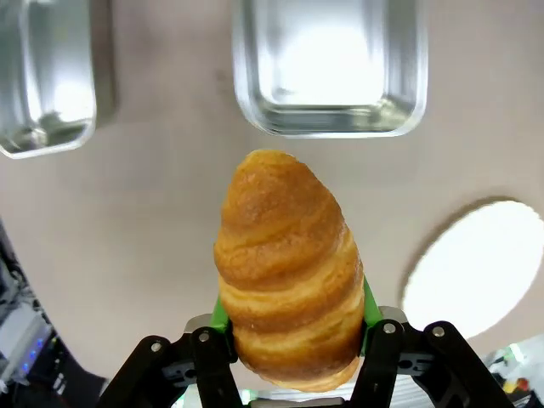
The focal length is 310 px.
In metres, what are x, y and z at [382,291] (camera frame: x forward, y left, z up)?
(0.335, -0.127, -0.096)

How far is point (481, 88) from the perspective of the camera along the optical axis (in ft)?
0.775

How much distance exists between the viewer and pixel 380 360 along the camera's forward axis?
8.1 centimetres

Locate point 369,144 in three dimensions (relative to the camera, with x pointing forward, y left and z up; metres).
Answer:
(0.263, -0.087, 0.058)

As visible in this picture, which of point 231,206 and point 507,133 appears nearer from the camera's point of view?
point 231,206

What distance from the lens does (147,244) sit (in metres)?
0.303

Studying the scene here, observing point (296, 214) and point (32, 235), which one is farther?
point (32, 235)

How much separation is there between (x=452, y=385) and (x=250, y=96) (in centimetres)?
19.0

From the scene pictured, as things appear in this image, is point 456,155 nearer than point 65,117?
No

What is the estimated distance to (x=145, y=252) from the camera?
0.307m

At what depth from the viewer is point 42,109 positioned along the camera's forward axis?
0.237 metres

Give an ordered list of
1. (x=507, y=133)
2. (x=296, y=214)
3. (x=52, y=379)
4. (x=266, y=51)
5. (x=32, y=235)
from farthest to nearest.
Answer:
(x=52, y=379)
(x=32, y=235)
(x=507, y=133)
(x=266, y=51)
(x=296, y=214)

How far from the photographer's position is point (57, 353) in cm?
119.9

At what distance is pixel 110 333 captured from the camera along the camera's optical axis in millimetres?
366

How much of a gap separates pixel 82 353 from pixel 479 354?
0.675 m

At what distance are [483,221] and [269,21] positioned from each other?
29.3cm

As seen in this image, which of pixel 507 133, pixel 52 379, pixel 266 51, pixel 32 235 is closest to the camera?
pixel 266 51

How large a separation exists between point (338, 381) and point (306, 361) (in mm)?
26

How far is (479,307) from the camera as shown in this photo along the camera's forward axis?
34.7 cm

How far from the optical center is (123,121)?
9.82 inches

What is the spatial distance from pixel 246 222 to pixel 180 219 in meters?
0.215

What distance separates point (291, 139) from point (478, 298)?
0.328 m

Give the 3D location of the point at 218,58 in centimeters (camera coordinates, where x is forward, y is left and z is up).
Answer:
(23.0, 4.4, 12.3)
